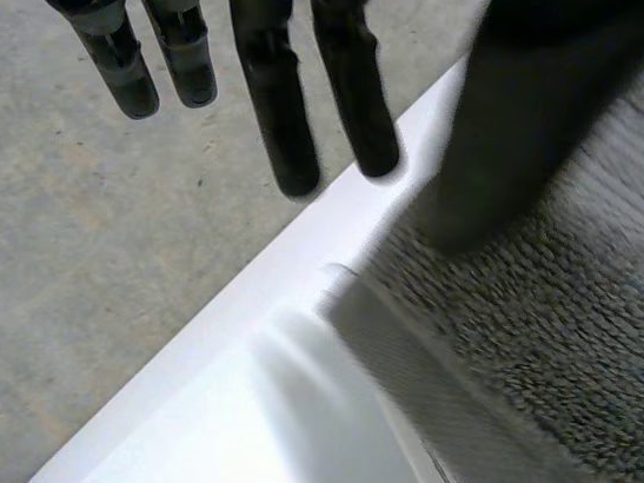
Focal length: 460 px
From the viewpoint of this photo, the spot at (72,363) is 18 inches away.
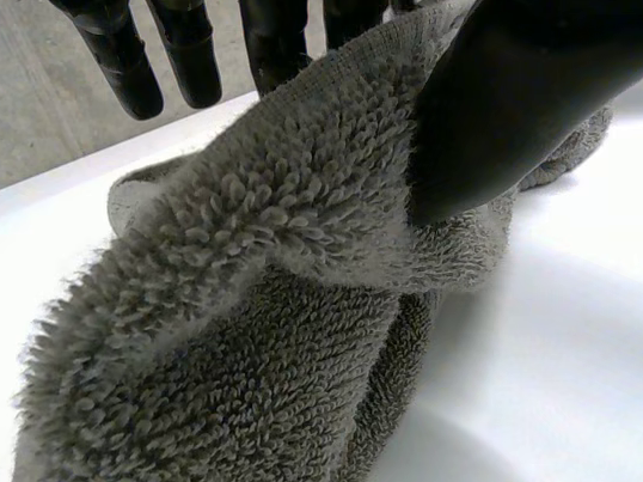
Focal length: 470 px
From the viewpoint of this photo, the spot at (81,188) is 22 inches away.
